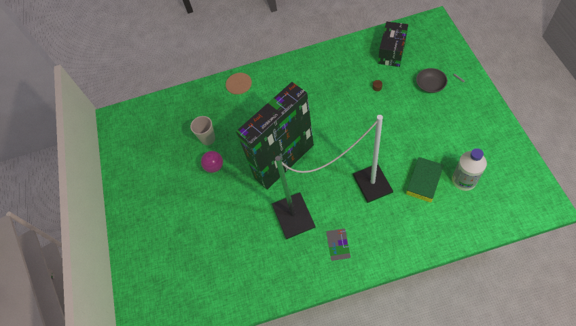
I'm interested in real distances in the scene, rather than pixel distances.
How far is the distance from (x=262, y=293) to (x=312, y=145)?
468 millimetres

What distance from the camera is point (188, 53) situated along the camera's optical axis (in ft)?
9.04

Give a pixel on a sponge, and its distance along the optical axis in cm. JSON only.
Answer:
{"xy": [424, 179], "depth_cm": 131.5}

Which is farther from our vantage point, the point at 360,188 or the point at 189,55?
the point at 189,55

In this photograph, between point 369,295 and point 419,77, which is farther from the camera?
point 369,295

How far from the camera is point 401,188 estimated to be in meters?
1.34

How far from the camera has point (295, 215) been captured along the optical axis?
1.32 m

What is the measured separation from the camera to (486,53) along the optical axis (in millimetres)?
2518

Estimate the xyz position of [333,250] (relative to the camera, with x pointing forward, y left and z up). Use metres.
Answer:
(1.278, -0.125, -0.241)

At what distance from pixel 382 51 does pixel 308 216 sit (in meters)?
0.60

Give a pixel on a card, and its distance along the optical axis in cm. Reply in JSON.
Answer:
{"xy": [338, 244], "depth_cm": 128.5}

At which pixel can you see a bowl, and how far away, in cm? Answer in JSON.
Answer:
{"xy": [431, 80], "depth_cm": 150.6}

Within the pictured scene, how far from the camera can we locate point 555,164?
2171 mm

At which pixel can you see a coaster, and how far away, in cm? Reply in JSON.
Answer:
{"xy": [238, 83], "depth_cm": 158.8}

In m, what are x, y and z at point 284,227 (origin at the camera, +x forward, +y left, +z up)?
(1.312, 0.009, -0.180)

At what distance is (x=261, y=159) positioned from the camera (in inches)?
49.06

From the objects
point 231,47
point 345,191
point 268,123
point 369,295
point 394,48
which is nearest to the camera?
point 268,123

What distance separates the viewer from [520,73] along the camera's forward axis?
2433 mm

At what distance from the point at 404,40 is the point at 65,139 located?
106.5 centimetres

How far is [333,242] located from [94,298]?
63.2cm

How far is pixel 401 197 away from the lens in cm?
133.1
